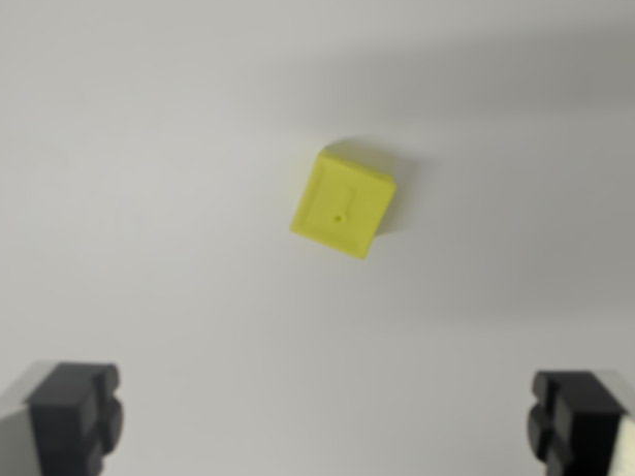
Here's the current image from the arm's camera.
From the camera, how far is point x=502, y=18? ~34.9 cm
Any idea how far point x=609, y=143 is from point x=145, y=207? ~33.6 cm
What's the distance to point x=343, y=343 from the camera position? ~41.2 cm
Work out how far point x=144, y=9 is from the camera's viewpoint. ~36.0 cm
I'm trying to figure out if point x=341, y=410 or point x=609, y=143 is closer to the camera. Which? point x=609, y=143
